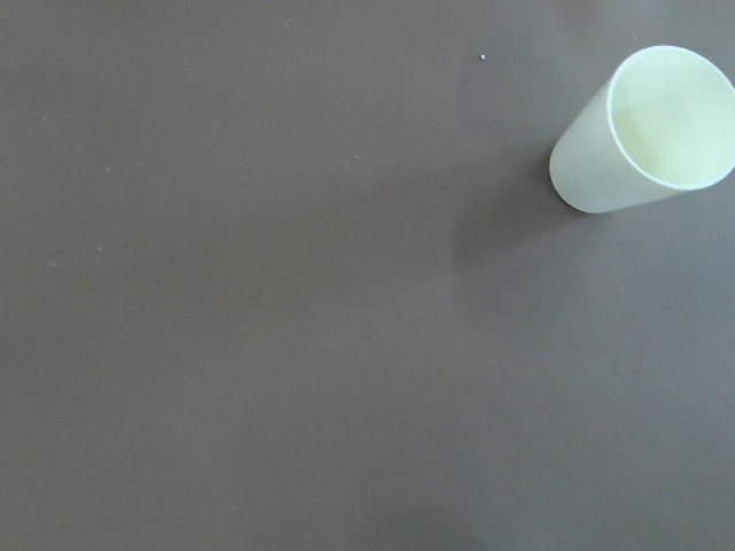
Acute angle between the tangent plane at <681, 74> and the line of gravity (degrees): 7
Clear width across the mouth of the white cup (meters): 0.07
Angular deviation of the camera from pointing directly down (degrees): 12
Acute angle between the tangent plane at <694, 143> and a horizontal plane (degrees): 85
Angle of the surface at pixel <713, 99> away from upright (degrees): 6
